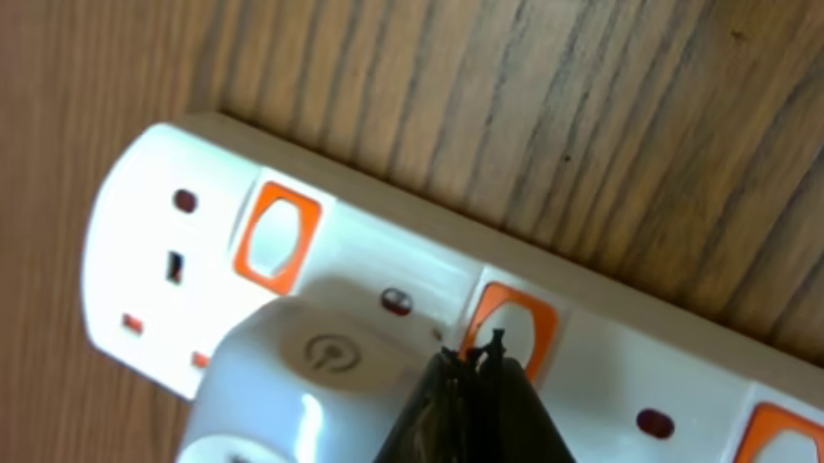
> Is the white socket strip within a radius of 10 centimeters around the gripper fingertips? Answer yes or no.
yes
